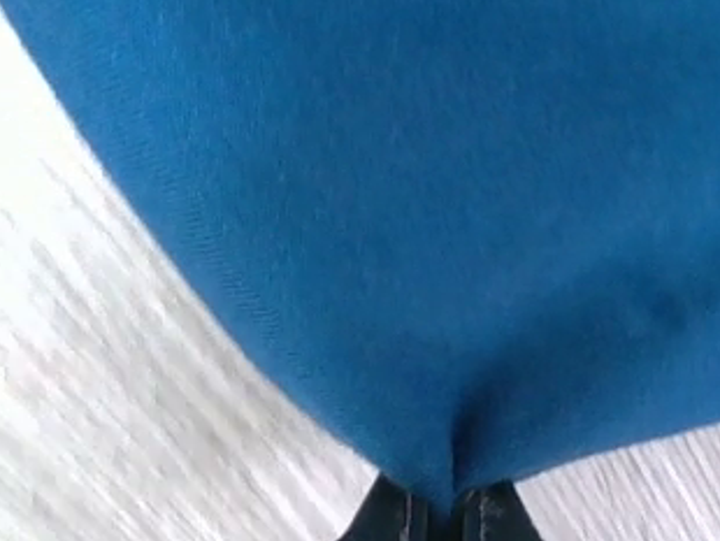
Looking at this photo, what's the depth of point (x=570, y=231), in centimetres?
Approx. 12.7 centimetres.
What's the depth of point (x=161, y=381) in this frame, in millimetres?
Approx. 163 millimetres.
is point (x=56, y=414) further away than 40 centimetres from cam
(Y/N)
N.
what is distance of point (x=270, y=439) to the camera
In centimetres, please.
Approx. 16.8 centimetres.
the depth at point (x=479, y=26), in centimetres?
Approx. 12.3 centimetres.
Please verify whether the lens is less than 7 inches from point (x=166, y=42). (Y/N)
Y.
